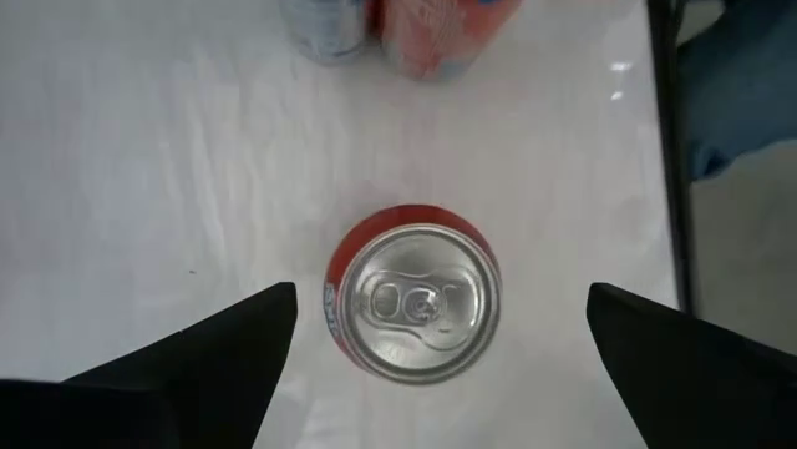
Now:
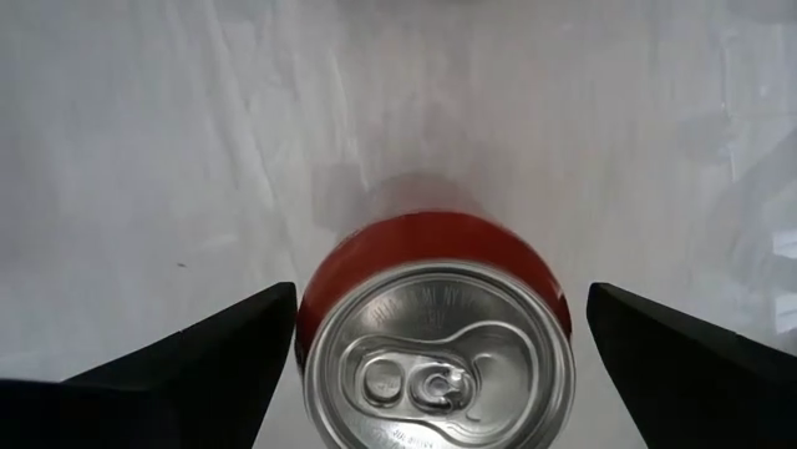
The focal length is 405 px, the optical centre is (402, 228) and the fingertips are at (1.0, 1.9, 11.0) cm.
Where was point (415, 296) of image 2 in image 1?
[407, 248]
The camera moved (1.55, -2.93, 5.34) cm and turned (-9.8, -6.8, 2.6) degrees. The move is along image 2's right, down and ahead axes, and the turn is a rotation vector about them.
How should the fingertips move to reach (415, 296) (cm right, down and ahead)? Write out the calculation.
In image 1: (407, 248)
Lens distortion: small
Corrected for the turn = (407, 248) rotated by (9.8, 6.8, -2.6) degrees = (455, 177)
Shift in y = 177 − 296 = -119 px
Pixels from centre = 177 − 228 = -51 px
Depth = (focal length × move down − pixels from centre × move ahead) ÷ shift = (405 × (-2.93) − (-51) × 5.34) ÷ (-119) = (-1186.65 − (-272.34)) ÷ (-119) = -914.31 ÷ (-119) = 7.7 cm
Right of the camera = (x − centre x) × depth ÷ focal length = (415 − 402) × 7.7 ÷ 405 = 0.2 cm
Down from the camera = (y − centre y) × depth ÷ focal length = (296 − 228) × 7.7 ÷ 405 = 1.3 cm
Offset = (right, down, depth) − fingertips = (0.2, 1.3, 7.7) − (1.0, 1.9, 11.0) = (-0.8, -0.6, -3.3) cm
Would the fingertips close on that exact spot? maybe
